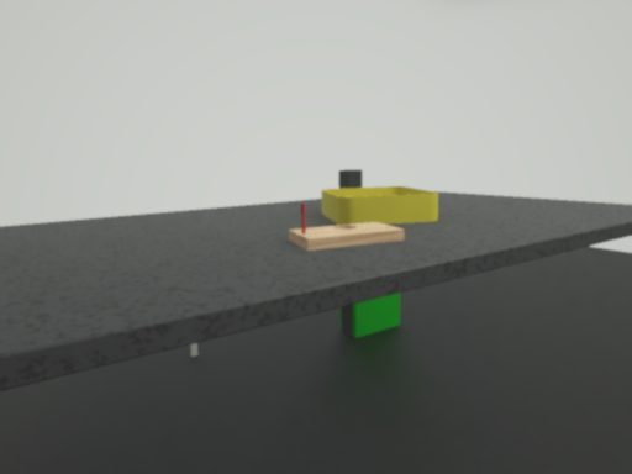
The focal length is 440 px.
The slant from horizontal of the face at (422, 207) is 90 degrees.
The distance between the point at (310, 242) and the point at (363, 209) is 26.5 cm.
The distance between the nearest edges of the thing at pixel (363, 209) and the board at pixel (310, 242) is 8.4 cm.
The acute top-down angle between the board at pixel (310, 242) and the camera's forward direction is 69 degrees.
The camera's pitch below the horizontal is 10 degrees.
